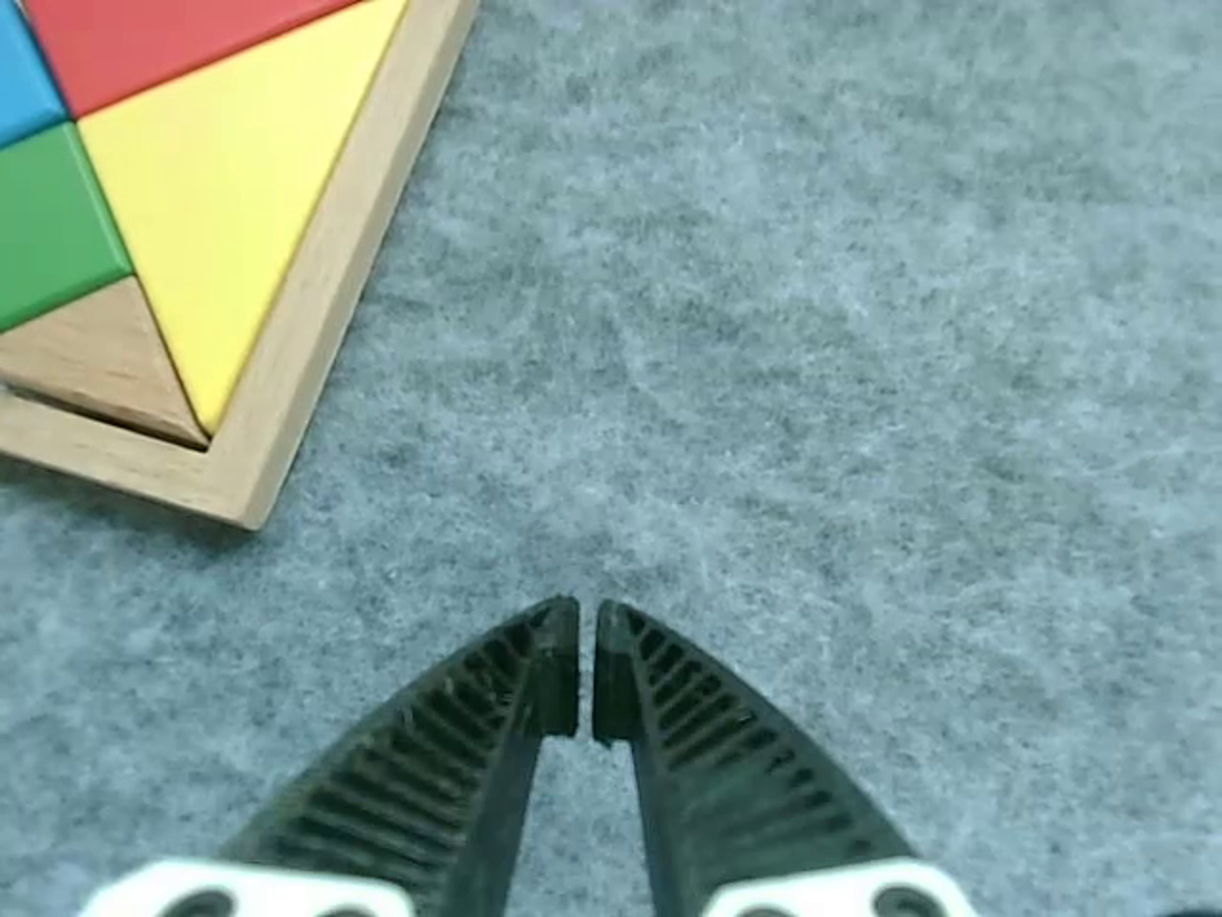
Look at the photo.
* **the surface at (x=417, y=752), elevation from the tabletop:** 0.047 meters
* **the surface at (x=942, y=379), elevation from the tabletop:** 0.000 meters
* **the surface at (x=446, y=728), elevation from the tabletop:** 0.046 meters
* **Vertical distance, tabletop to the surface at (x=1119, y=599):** 0.000 meters
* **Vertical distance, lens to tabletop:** 0.146 meters
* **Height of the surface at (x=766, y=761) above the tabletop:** 0.049 meters
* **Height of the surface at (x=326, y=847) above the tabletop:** 0.059 meters
